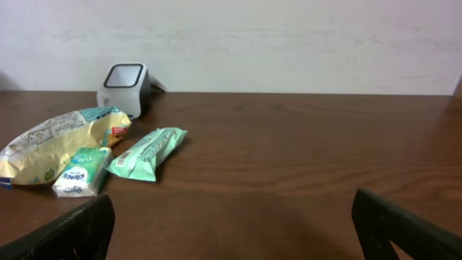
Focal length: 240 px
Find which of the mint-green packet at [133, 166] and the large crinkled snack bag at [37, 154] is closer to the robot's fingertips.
the mint-green packet
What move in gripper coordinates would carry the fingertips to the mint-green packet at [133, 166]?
left 13.4 cm / down 11.2 cm / forward 20.3 cm
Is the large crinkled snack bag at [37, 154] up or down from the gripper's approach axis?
down
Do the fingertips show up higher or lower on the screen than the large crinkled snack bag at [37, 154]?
lower
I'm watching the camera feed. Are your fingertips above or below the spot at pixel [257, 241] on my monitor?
above
